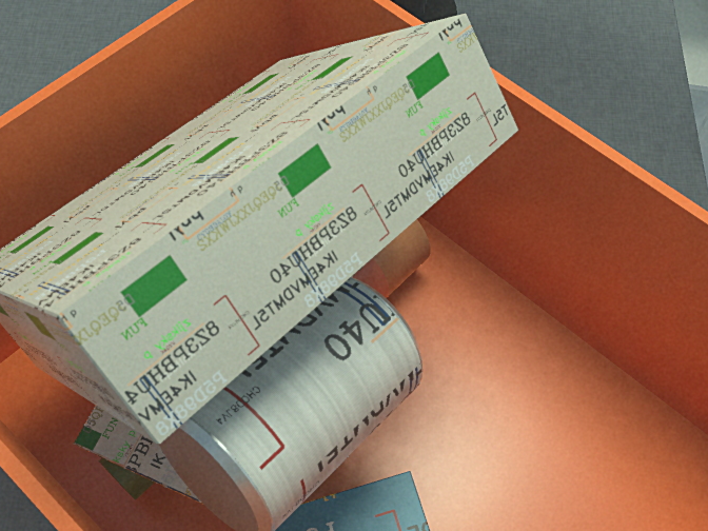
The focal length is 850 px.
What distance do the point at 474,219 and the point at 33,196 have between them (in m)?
0.265

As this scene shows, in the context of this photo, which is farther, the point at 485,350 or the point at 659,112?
the point at 659,112

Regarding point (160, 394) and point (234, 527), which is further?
point (234, 527)

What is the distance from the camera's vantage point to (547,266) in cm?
52.3

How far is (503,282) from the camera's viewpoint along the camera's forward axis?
572 millimetres

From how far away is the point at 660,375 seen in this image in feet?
1.679

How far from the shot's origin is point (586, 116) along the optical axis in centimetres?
65.1

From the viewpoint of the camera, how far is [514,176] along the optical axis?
1.593 feet

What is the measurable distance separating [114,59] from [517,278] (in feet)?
0.928

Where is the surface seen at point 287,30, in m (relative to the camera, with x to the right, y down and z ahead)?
(-0.043, -0.153, 0.554)

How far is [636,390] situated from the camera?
532mm

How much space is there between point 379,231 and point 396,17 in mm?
170

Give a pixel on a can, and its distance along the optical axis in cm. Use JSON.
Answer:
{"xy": [298, 410], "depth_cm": 36.0}

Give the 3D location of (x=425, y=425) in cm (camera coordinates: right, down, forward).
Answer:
(4.4, 9.9, 52.2)

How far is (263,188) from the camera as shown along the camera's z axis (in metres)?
0.321

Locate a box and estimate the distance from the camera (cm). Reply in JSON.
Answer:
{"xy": [243, 220], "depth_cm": 31.7}

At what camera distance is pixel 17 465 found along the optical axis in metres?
0.341

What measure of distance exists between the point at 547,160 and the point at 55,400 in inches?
12.99
